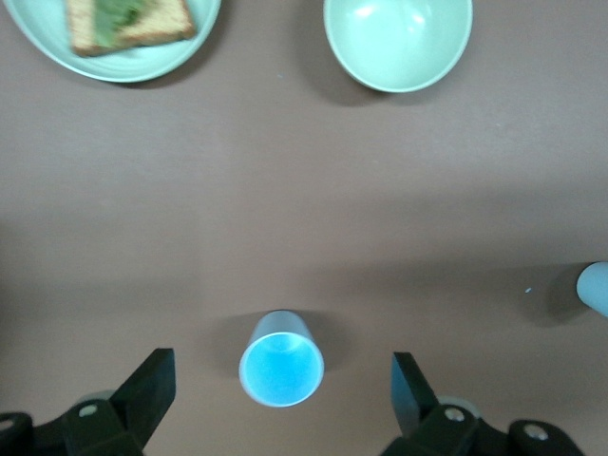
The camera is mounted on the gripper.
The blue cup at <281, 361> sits 25.5 centimeters from the gripper's fingertips.
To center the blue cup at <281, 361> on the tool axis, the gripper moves 1.8 centimeters to the left and 10.2 centimeters down.
